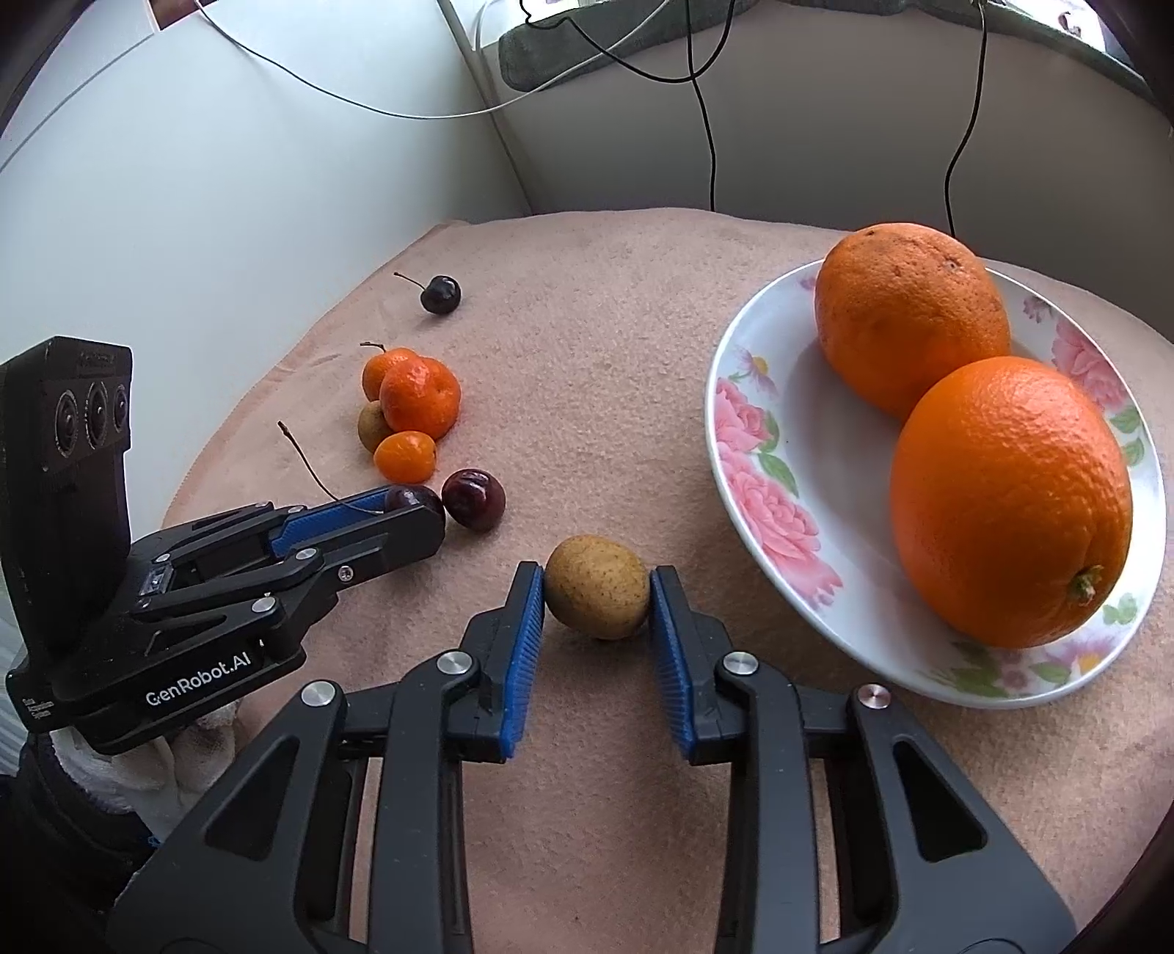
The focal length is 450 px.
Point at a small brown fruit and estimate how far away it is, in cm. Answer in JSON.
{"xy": [596, 596], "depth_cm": 10.7}
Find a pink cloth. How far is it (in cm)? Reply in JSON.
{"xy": [588, 352], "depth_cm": 21.2}
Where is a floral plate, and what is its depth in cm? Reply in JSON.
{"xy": [764, 484], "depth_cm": 11.6}
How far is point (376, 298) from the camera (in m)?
0.356
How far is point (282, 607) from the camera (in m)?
0.091
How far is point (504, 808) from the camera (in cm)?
10.0
